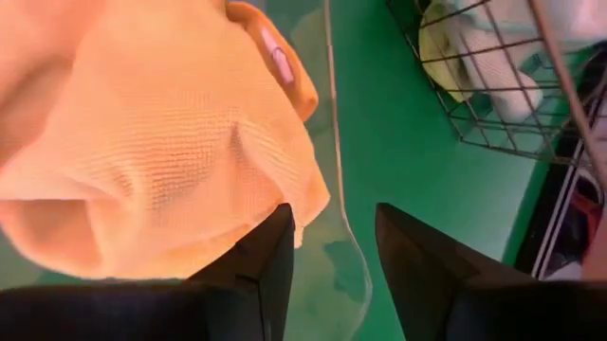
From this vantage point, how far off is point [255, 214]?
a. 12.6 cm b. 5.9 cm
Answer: a
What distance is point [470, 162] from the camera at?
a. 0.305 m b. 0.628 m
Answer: a
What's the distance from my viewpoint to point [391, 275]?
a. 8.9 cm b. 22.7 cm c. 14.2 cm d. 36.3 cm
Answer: a
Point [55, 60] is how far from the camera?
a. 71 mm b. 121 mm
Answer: b
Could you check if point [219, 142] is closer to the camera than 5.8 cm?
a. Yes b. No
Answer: b
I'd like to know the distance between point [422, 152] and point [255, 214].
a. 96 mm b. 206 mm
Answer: b
